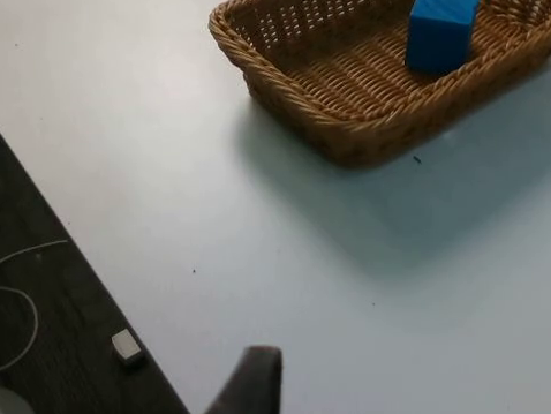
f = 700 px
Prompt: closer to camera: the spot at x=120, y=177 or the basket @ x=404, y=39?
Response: The spot at x=120, y=177.

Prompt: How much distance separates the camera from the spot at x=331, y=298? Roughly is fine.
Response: 18 in.

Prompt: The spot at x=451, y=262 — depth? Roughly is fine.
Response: 19 in.

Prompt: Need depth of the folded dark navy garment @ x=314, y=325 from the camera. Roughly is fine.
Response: Can't see any folded dark navy garment.

